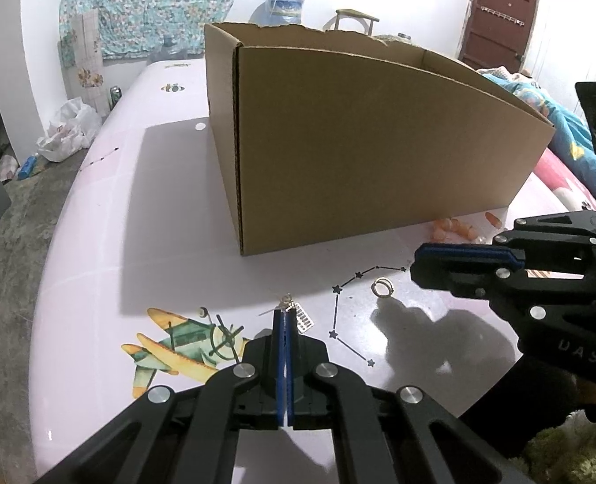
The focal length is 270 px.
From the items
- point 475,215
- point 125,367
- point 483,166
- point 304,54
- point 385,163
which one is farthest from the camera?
point 475,215

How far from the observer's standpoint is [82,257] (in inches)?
5.17

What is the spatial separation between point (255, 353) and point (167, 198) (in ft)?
0.445

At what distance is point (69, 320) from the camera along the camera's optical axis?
104 mm

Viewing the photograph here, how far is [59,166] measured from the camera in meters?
0.943

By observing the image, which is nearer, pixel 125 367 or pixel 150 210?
pixel 125 367

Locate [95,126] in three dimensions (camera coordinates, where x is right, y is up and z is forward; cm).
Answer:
(-113.9, 67.5, 112.0)

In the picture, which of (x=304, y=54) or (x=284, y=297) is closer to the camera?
(x=304, y=54)

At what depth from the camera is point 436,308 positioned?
14.5 cm

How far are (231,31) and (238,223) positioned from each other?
0.221 meters

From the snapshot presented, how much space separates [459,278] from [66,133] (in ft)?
5.340

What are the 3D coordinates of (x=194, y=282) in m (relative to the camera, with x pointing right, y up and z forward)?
(-0.055, -0.021, 0.135)

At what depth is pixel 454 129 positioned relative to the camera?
12.2 centimetres

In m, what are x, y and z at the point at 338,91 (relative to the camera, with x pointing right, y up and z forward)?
(0.016, 0.057, 0.091)

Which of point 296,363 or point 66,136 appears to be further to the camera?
point 66,136

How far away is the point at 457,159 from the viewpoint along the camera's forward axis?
0.143 m

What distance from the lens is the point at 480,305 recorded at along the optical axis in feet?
0.491

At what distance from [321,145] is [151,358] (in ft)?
0.404

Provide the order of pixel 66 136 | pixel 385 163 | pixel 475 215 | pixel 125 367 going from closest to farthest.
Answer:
pixel 125 367, pixel 385 163, pixel 475 215, pixel 66 136

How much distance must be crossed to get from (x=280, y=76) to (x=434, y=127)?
0.084 m

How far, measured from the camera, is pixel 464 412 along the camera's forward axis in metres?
0.104

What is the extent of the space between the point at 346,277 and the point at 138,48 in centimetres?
202.0

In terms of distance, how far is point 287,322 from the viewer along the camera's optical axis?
0.342 feet
